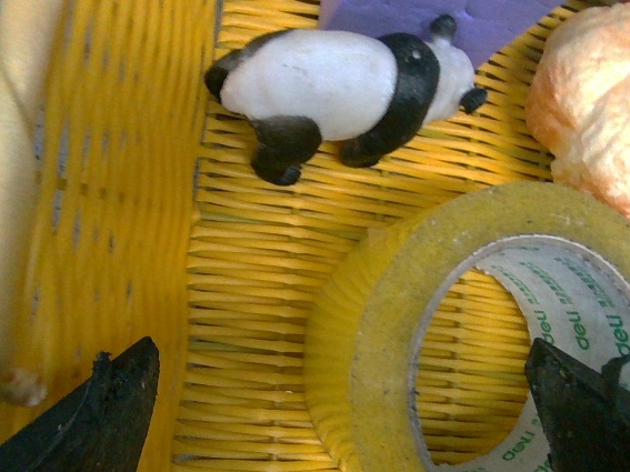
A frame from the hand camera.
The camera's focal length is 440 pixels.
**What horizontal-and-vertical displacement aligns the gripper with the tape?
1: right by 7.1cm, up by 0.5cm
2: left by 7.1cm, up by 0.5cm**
1

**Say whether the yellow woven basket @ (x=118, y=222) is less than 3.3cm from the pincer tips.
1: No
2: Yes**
1

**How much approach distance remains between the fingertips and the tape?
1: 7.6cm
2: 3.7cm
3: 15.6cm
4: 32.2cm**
2

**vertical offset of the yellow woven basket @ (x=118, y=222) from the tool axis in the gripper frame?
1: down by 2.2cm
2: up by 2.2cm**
2

